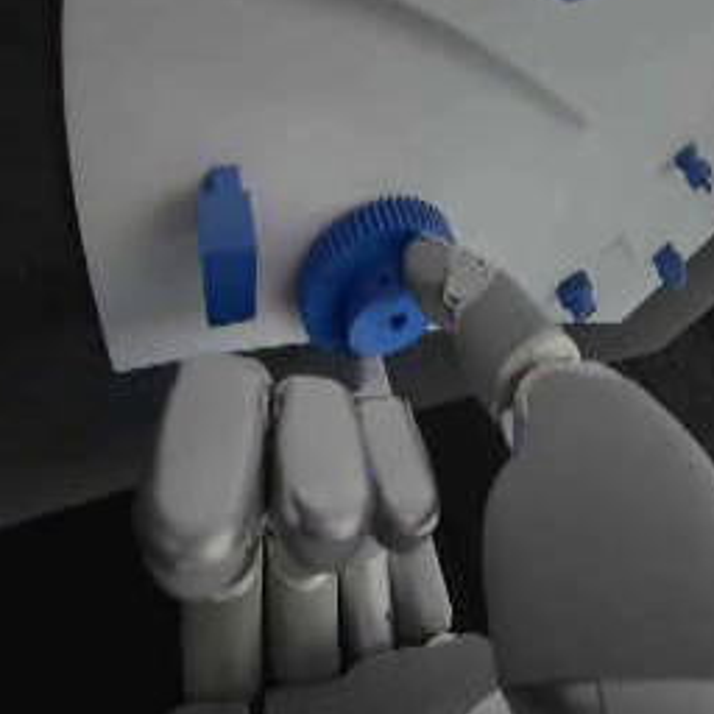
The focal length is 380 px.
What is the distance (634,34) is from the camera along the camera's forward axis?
0.078 meters

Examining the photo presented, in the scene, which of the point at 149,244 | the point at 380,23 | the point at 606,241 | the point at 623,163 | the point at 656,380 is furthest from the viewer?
the point at 656,380

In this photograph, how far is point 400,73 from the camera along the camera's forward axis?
8.5 cm

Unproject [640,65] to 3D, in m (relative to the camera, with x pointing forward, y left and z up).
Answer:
(0.088, -0.085, 0.082)

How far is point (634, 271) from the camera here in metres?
0.223

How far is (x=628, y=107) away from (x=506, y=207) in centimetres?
5.7

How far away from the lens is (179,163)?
0.086 metres

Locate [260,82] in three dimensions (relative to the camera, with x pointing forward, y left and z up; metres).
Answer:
(0.078, 0.024, 0.049)

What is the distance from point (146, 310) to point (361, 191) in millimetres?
74

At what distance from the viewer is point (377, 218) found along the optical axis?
0.114 meters

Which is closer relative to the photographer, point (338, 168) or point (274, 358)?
point (338, 168)

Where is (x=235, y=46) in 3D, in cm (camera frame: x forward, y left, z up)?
(7.0, 2.8, 5.2)

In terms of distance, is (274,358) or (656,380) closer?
(274,358)

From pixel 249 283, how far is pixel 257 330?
0.062m

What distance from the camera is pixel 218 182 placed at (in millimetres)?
88

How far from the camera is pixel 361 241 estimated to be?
114 millimetres

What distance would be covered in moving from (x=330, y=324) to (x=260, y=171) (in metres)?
0.051

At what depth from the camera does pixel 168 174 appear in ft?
0.286

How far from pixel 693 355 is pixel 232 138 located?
2250mm

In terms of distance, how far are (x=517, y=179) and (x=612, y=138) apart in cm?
4.3

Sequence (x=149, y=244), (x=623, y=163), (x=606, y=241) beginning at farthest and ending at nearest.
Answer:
(x=606, y=241)
(x=623, y=163)
(x=149, y=244)

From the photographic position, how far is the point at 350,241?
0.114 meters

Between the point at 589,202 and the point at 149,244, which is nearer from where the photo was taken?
the point at 149,244
